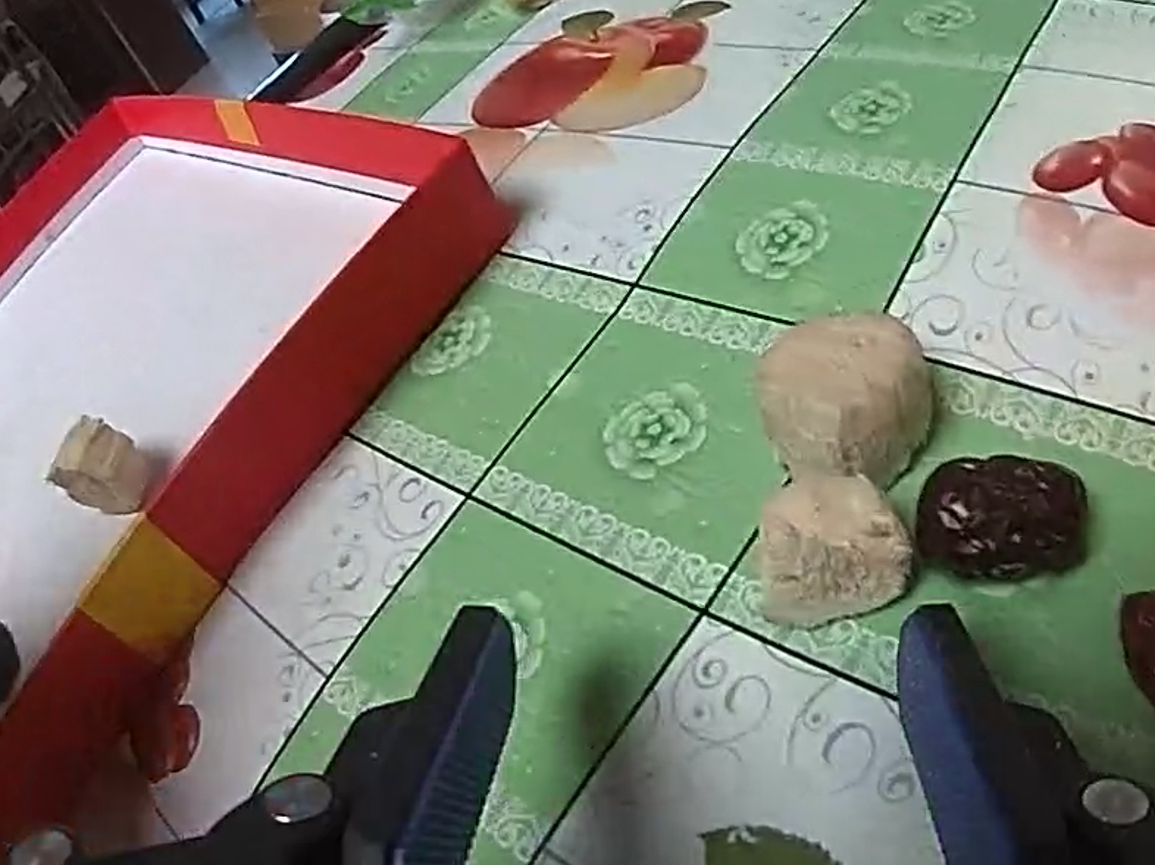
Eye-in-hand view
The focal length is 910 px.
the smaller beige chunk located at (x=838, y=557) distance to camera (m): 0.126
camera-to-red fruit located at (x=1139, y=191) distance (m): 0.169
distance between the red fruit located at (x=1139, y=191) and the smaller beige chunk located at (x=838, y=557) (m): 0.106
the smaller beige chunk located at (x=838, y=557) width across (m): 0.022
